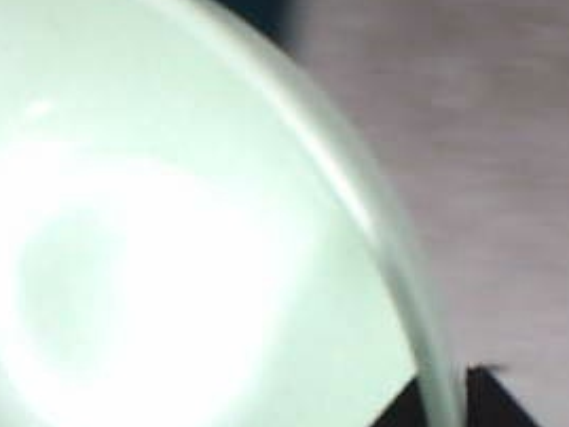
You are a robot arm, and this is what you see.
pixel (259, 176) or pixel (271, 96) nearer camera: Pixel (271, 96).
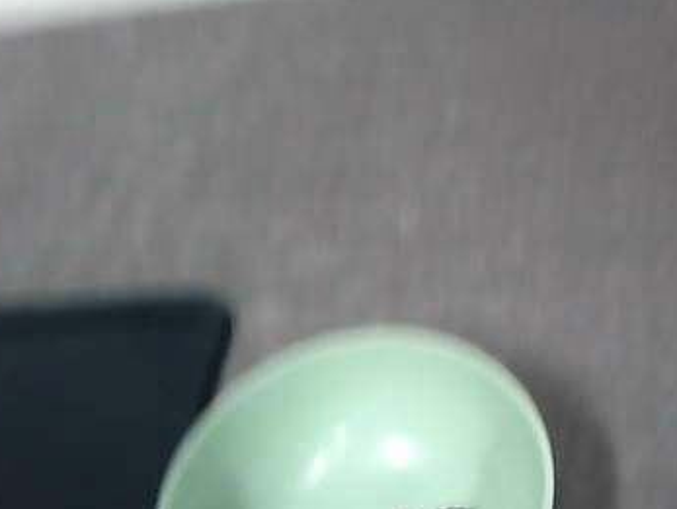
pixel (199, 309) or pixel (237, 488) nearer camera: Pixel (237, 488).
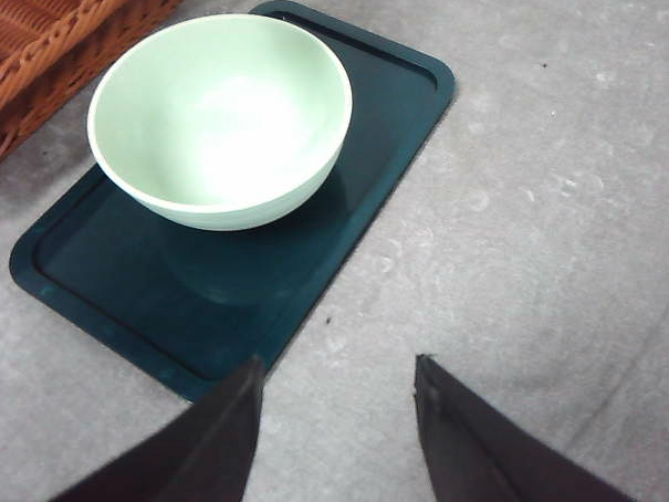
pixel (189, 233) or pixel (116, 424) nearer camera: Pixel (116, 424).
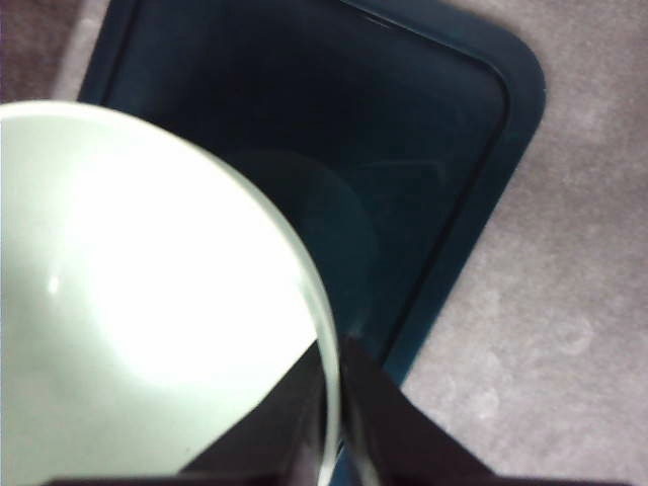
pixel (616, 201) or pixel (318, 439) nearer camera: Pixel (318, 439).
